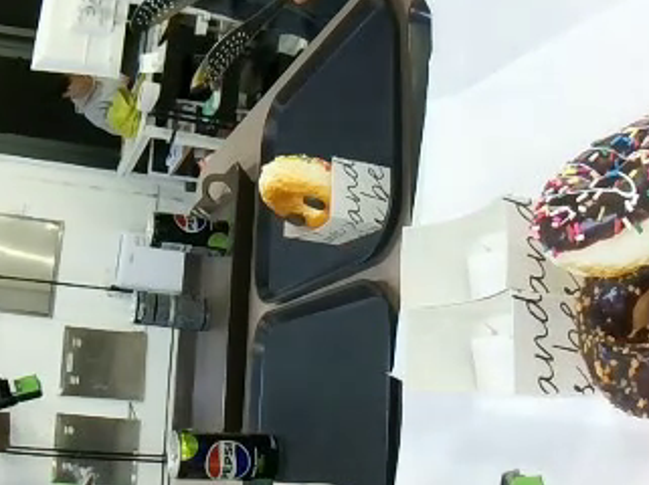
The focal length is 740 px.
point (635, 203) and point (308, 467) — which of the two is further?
point (308, 467)

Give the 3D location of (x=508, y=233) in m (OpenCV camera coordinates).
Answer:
(0.094, -0.005, 0.368)

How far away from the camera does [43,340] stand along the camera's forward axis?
3.458 metres

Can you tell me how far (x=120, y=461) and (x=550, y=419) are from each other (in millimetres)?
3471

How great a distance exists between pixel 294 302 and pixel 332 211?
0.633 feet

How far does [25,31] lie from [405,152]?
359.1cm

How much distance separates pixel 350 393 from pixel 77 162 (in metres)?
3.337

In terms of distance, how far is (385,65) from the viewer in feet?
2.049

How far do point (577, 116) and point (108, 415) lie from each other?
348.3 cm

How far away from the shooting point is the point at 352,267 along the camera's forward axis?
0.643 metres

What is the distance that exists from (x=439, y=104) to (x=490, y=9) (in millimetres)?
81

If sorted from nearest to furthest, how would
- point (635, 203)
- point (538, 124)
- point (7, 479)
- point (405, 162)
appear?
point (635, 203) < point (538, 124) < point (405, 162) < point (7, 479)

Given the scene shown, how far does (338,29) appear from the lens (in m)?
0.735

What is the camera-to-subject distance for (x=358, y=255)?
0.634 metres

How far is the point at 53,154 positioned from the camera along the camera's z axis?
3609 millimetres

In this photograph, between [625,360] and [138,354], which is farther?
[138,354]

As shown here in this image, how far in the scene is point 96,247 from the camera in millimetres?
3607

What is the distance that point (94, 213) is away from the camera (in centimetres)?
362.8

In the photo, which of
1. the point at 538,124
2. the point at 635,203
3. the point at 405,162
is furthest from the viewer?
the point at 405,162

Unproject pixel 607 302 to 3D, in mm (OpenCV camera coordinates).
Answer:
(123, 24, 304)

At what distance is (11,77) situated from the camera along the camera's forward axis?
3563mm

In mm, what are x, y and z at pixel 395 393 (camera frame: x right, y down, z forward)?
(54, 113, 548)

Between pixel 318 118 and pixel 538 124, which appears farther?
pixel 318 118
